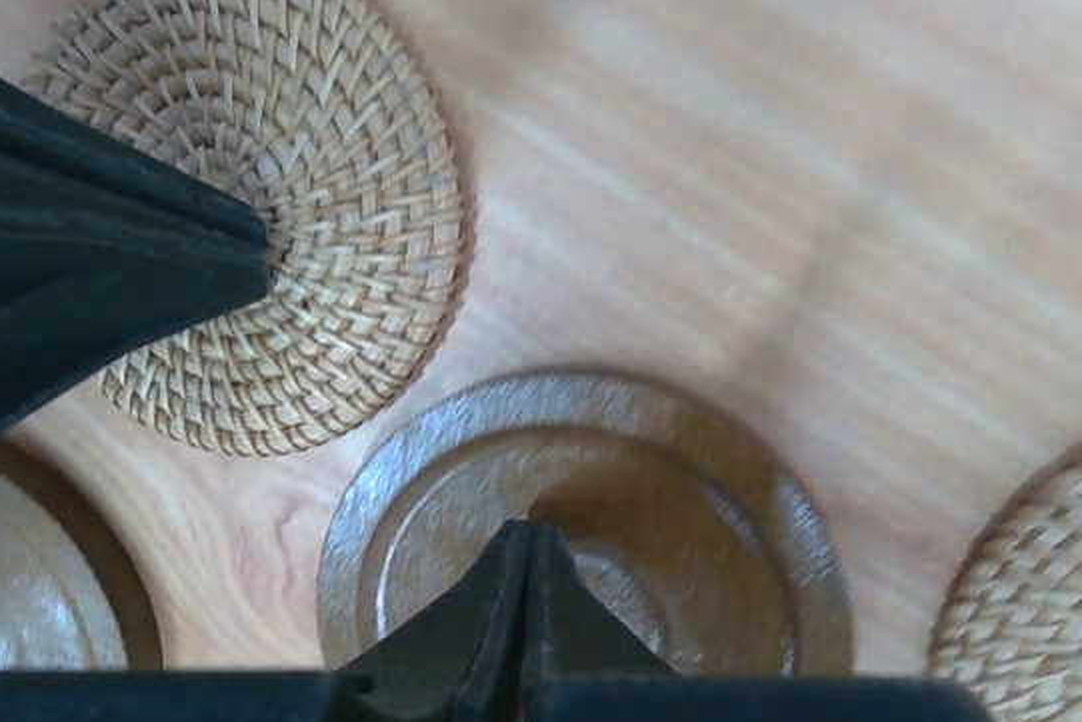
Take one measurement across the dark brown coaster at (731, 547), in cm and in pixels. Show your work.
Physical size ~ 9.6 cm
Edge pixels: (332, 514), (822, 525)
Size in the image = sqrt((822 - 332)**2 + (525 - 514)**2) = 490 px
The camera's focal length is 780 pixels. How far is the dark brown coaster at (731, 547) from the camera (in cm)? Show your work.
Depth = focal length * physical size / size in the image = 780 * 9.6 / 490 = 15.3 cm
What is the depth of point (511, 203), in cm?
14.7
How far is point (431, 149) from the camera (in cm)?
14.7
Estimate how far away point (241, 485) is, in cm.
17.5
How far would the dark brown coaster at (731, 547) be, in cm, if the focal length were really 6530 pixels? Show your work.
Depth = focal length * physical size / size in the image = 6530 * 9.6 / 490 = 127.9 cm
